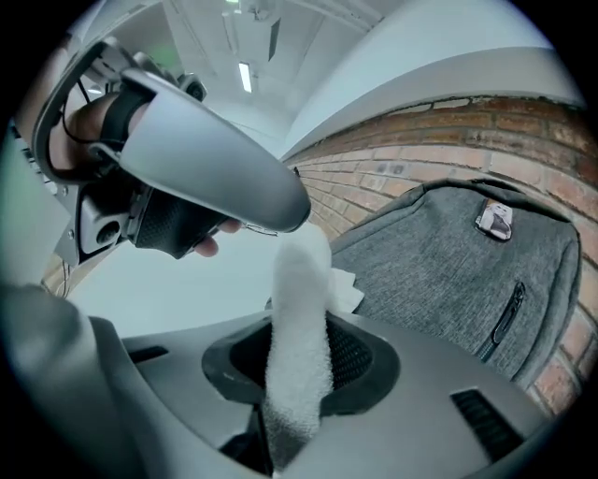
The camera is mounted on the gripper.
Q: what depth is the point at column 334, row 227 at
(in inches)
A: 21.2in
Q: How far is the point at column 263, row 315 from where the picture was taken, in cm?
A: 9.2cm
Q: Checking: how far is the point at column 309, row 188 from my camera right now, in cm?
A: 92.4cm
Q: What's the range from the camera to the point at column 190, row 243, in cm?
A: 7.6cm
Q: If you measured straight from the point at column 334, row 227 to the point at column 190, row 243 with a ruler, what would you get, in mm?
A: 506mm
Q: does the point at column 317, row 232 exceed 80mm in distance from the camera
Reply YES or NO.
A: YES
